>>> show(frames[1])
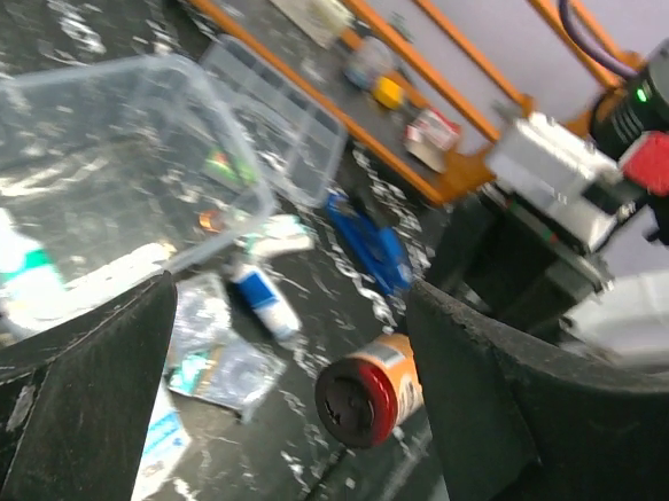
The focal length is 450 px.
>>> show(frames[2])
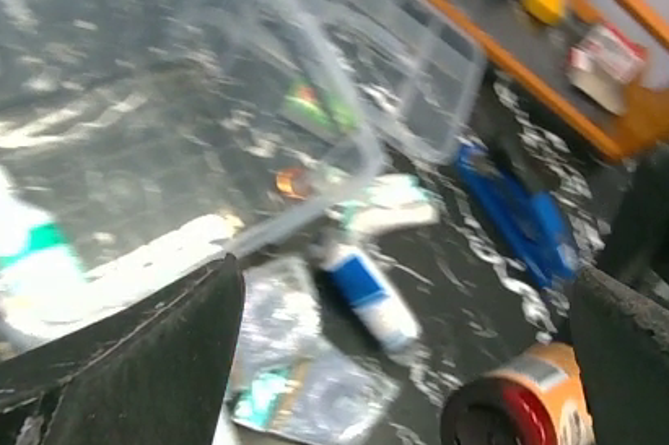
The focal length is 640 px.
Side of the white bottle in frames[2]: left.
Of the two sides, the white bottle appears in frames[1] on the left.
